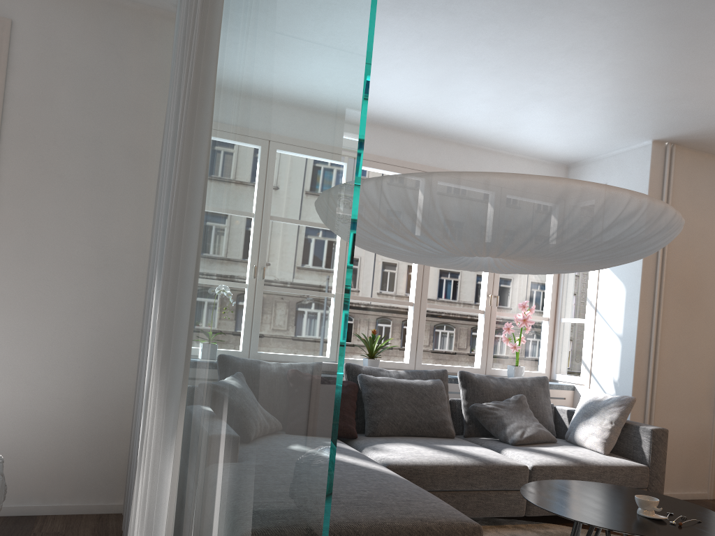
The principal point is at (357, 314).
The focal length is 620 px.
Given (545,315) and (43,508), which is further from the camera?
(545,315)

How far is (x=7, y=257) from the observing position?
3175mm

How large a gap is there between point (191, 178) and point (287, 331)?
941 mm

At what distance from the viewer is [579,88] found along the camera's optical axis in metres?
3.96

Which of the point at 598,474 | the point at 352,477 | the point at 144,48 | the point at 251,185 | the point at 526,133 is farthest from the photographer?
the point at 526,133

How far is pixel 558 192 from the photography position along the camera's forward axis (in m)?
1.90

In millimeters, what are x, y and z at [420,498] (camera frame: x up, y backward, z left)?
(-781, -2615, -268)

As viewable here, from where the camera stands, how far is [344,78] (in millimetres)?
887

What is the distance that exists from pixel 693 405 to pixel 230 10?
15.1 feet

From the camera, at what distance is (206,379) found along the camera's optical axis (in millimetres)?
1837

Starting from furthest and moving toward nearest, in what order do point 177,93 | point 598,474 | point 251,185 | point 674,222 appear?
point 598,474 > point 177,93 > point 674,222 > point 251,185

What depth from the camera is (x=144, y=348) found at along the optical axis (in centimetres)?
291

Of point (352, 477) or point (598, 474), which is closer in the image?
point (352, 477)

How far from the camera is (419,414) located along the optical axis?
163 inches

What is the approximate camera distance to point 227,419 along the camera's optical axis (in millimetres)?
1472

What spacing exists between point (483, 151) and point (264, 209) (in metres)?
4.39

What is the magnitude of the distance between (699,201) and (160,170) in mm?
4168

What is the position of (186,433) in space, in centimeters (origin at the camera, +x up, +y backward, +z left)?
(-41, -214, 59)

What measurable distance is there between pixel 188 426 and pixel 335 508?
0.66m

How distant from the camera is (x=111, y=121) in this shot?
3.35m

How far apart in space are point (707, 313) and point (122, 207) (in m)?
4.49

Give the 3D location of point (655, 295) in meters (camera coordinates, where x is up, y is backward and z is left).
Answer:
(0.15, -4.78, -2.31)

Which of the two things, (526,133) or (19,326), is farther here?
(526,133)
